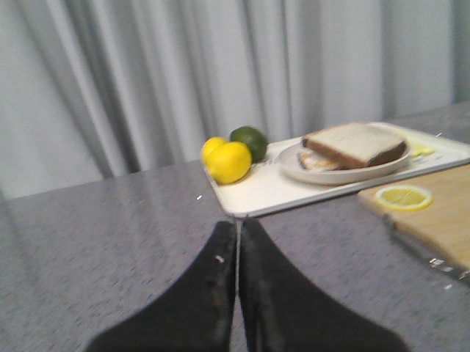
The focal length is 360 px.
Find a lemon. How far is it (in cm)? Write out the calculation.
Location: (229, 161)
Edges: (208, 173), (250, 152)
Span in pixels = √((250 - 208)² + (173 - 152)²) = 47 px
Actual span ≈ 7.5 cm
Distance from the camera = focal length × actual span / span in pixels = 360 × 7.5 / 47 = 57.4 cm
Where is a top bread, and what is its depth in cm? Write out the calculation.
Location: (355, 144)
Edges: (303, 145), (405, 145)
Span in pixels = 405 - 303 = 102 px
Actual span ≈ 14.1 cm
Distance from the camera = focal length × actual span / span in pixels = 360 × 14.1 / 102 = 49.8 cm
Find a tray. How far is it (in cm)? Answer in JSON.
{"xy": [266, 191], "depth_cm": 52.4}
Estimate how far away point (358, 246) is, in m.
0.362
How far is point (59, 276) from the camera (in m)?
0.410
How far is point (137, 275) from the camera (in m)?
0.384
